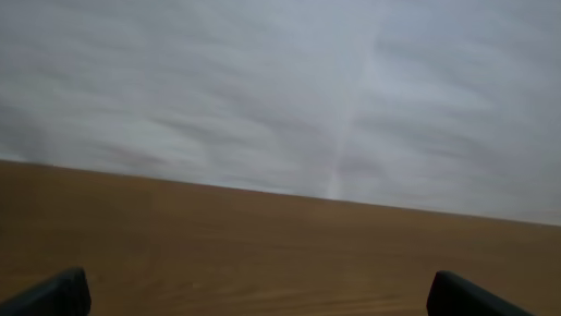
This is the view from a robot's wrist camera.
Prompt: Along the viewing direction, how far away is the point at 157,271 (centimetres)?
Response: 41.5

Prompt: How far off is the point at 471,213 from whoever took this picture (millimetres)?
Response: 793

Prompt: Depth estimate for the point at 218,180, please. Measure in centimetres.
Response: 66.1

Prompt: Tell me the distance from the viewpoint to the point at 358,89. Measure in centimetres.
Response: 63.9

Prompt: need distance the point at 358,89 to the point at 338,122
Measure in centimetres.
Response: 6.8

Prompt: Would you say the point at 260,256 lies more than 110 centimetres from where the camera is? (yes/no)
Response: no

